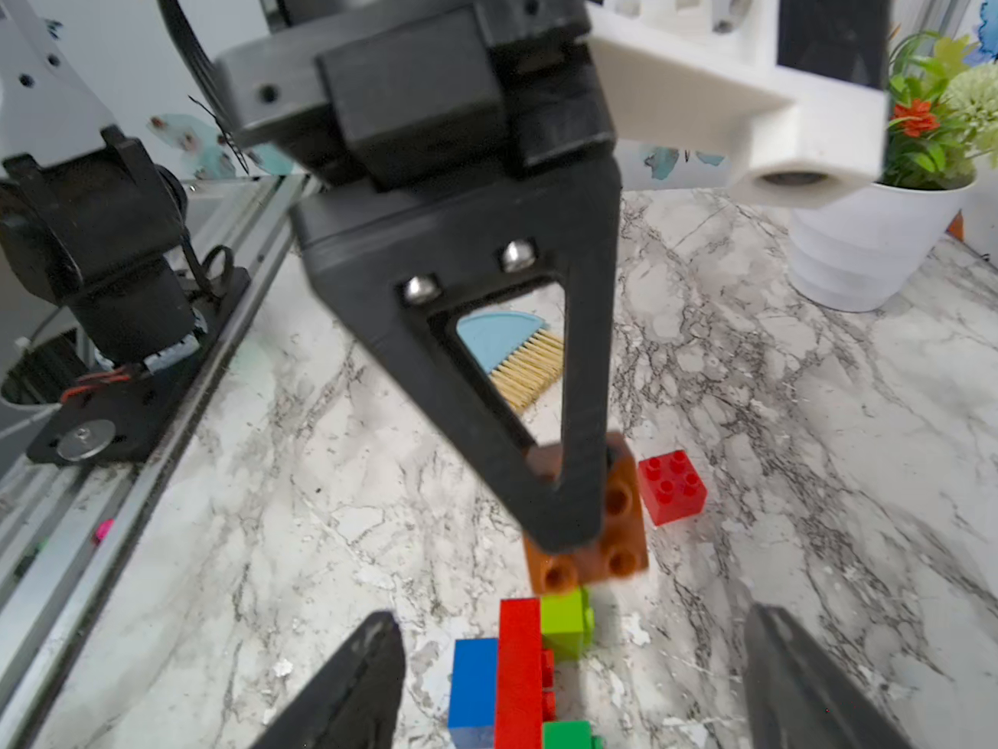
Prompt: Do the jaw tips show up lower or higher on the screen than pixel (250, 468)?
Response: Lower.

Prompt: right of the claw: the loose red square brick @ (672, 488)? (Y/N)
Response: Y

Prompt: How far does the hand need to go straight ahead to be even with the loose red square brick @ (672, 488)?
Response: Approx. 169 mm.

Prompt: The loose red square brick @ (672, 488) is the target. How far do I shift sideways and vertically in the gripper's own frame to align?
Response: Right 61 mm, then down 111 mm.

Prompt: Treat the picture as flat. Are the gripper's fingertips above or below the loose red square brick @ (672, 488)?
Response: Below.

